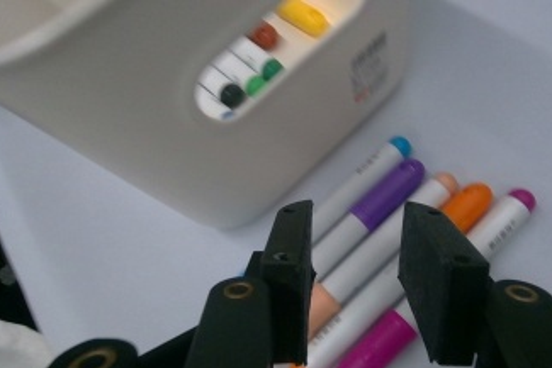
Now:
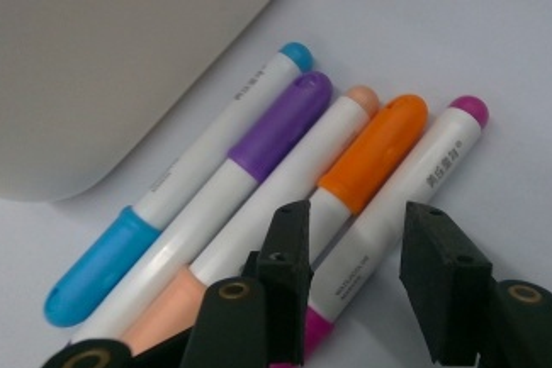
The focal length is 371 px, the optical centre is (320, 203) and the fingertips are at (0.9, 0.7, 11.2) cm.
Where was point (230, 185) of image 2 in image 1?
[350, 231]
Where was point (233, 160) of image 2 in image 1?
[353, 214]
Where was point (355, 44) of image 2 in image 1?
[442, 140]
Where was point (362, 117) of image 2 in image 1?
[445, 195]
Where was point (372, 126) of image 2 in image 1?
[452, 202]
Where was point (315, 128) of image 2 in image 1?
[411, 198]
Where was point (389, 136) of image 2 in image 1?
[464, 210]
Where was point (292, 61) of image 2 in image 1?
[398, 150]
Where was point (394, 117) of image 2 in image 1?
[468, 197]
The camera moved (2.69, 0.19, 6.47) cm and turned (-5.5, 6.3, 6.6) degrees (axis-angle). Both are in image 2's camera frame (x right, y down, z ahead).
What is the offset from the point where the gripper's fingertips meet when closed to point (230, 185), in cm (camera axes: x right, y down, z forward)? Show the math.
In image 1: (350, 231)
Lens distortion: small
Without the rotation = (350, 231) rotated by (5.5, -6.3, -6.6) degrees = (310, 194)
Shift in x = 310 - 230 = 80 px
Pixels from centre = 310 - 320 = -10 px
Depth = (focal length × move right - pixels from centre × move ahead) / shift = (371 × 2.69 - (-10) × 6.47) / 80 = (997.99 - (-64.7)) / 80 = 1062.69 / 80 = 13.3 cm
Right of the camera = (x - centre x) × depth / focal length = (230 - 320) × 13.3 / 371 = -3.2 cm
Down from the camera = (y - centre y) × depth / focal length = (185 - 203) × 13.3 / 371 = -0.6 cm
From the fingertips = (right, down, depth) - fingertips = (-3.2, -0.6, 13.3) - (0.9, 0.7, 11.2) = (-4.1, -1.3, 2.1) cm
Would closing now pinch that exact spot? no
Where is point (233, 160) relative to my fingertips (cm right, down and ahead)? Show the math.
In image 1: (353, 214)
Lens distortion: small
Without the rotation = (353, 214) rotated by (5.5, -6.3, -6.6) degrees = (311, 177)
Shift in x = 311 - 233 = 78 px
Pixels from centre = 311 - 320 = -9 px
Depth = (focal length × move right - pixels from centre × move ahead) / shift = (371 × 2.69 - (-9) × 6.47) / 78 = (997.99 - (-58.23)) / 78 = 1056.22 / 78 = 13.5 cm
Right of the camera = (x - centre x) × depth / focal length = (233 - 320) × 13.5 / 371 = -3.2 cm
Down from the camera = (y - centre y) × depth / focal length = (160 - 203) × 13.5 / 371 = -1.6 cm
From the fingertips = (right, down, depth) - fingertips = (-3.2, -1.6, 13.5) - (0.9, 0.7, 11.2) = (-4.1, -2.3, 2.3) cm
Would closing now pinch that exact spot? no
